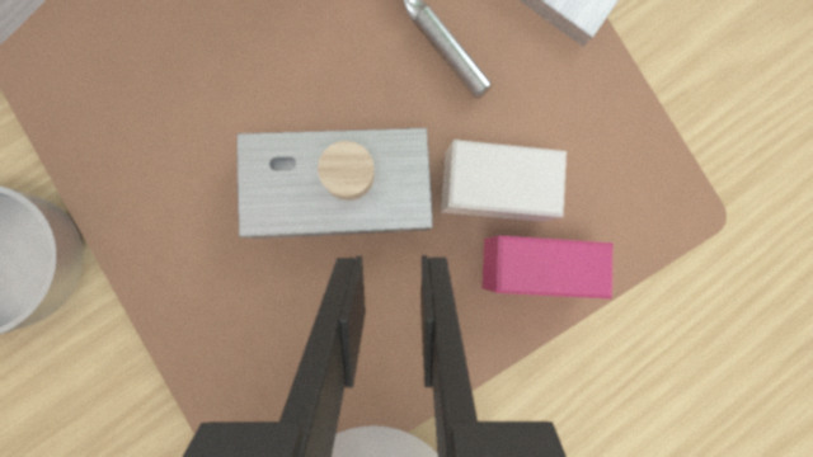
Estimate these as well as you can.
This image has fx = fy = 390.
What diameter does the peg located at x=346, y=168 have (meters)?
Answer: 0.02 m
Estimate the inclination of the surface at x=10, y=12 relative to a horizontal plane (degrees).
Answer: 90 degrees
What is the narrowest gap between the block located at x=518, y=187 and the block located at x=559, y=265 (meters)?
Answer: 0.01 m
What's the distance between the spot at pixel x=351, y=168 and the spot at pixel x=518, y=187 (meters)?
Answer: 0.07 m
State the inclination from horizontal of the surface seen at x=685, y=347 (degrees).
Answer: 0 degrees
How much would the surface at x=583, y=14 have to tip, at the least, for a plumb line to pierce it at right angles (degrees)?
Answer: 0 degrees
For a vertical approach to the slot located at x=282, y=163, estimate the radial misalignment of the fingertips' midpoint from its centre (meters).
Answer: 0.06 m
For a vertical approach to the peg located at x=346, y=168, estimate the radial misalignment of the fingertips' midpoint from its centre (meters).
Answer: 0.04 m
